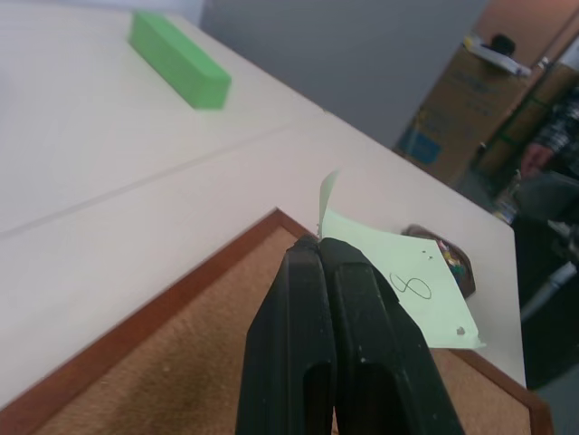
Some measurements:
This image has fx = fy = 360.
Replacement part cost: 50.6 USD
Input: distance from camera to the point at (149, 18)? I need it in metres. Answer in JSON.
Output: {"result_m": 0.484}
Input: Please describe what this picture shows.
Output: A black gripper holds a pale green paper note with a looped mark drawn on it above a brown, wood-framed board on a white table, with a green block and cardboard boxes in the background.
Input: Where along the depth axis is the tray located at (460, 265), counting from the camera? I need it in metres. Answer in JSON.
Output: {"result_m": 0.401}
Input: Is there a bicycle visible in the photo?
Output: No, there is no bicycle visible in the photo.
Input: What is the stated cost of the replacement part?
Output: The stated cost of the replacement part is 50.6 USD.
